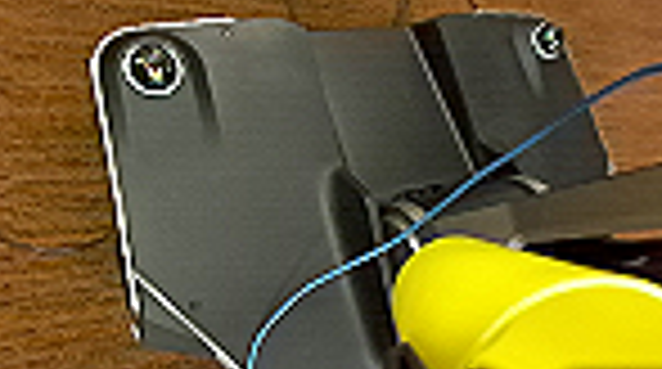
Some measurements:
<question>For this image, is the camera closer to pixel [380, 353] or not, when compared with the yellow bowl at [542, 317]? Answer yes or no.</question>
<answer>no</answer>
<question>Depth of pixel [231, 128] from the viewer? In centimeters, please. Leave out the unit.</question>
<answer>42.5</answer>
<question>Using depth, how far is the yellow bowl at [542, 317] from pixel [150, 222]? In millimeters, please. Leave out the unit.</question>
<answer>336</answer>
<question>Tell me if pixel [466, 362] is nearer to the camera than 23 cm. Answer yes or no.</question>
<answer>yes</answer>
